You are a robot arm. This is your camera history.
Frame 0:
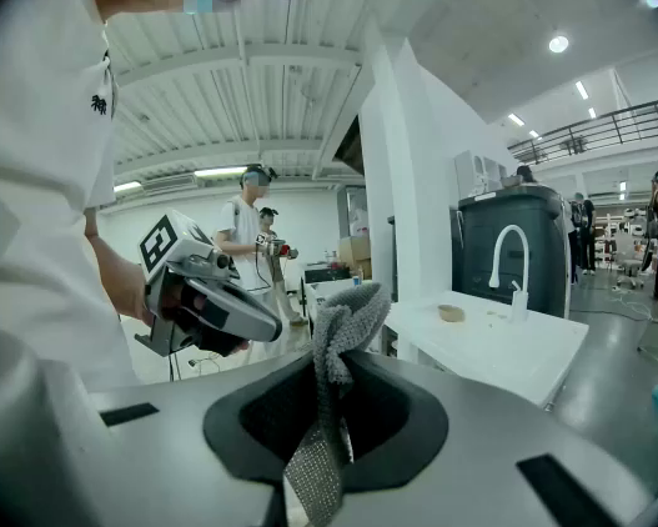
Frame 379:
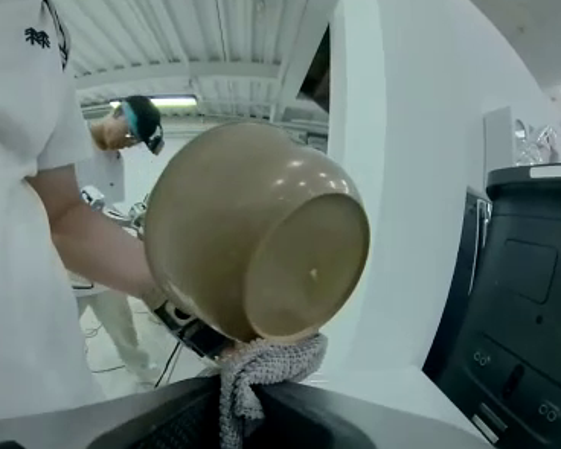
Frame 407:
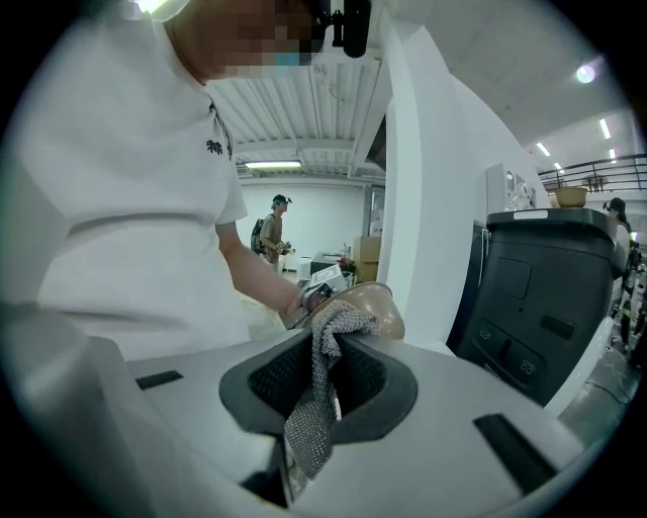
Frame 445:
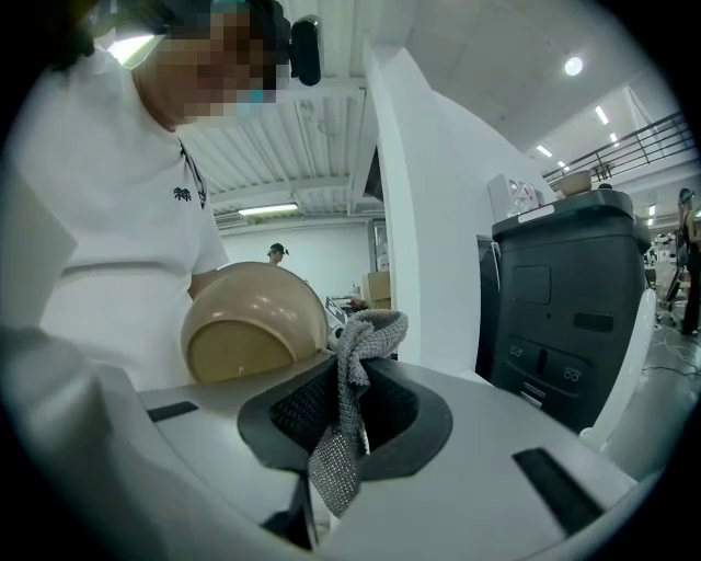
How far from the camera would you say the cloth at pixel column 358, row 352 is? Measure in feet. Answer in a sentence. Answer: That's 0.3 feet.
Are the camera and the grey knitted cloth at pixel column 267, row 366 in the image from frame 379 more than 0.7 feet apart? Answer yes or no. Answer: No
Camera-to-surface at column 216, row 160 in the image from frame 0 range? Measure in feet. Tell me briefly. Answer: Depth: 9.3 feet.
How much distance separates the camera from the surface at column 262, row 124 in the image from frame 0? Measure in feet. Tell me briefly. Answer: About 7.5 feet from the camera.
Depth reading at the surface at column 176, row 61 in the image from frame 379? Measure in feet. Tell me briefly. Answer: 7.9 feet.
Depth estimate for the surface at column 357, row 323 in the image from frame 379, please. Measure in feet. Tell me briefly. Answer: About 1.6 feet from the camera.
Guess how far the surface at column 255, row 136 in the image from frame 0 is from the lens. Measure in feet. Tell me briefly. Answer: Roughly 8.4 feet from the viewpoint.
